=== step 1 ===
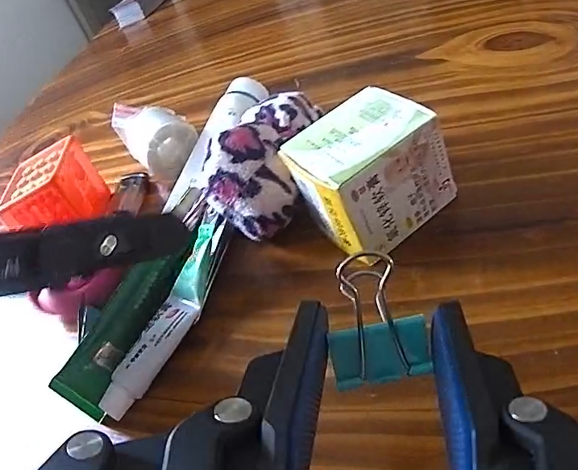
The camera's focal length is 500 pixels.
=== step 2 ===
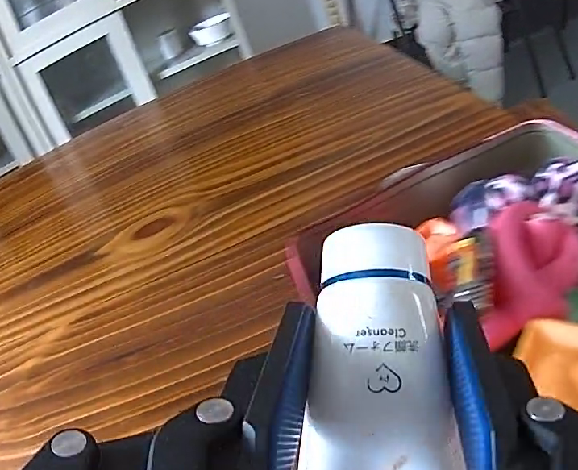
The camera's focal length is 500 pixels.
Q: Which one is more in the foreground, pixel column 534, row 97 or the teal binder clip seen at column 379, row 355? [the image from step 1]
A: the teal binder clip seen at column 379, row 355
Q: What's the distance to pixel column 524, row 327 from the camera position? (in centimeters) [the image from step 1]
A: It's roughly 15.5 cm from the lens.
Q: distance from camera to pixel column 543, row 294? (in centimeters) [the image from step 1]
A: Close to 15.9 cm.
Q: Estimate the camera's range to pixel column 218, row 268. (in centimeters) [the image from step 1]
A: I'd estimate 22.8 cm.
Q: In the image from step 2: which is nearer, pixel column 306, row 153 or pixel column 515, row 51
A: Pretty sure it's pixel column 306, row 153.
